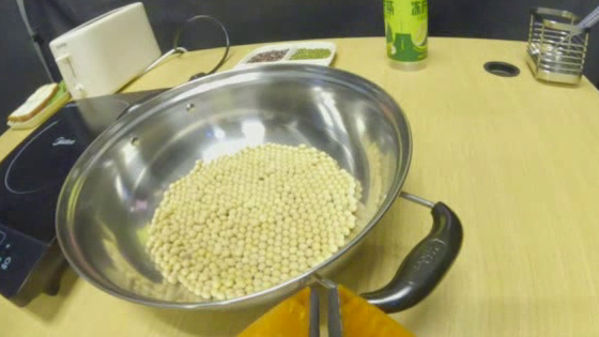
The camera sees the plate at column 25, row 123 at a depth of 55.3 cm.
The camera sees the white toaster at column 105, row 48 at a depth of 54.4 cm.
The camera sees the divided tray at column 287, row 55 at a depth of 54.3 cm.
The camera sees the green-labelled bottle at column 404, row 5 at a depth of 39.4 cm.
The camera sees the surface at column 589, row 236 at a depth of 19.1 cm.
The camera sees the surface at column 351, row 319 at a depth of 11.5 cm.
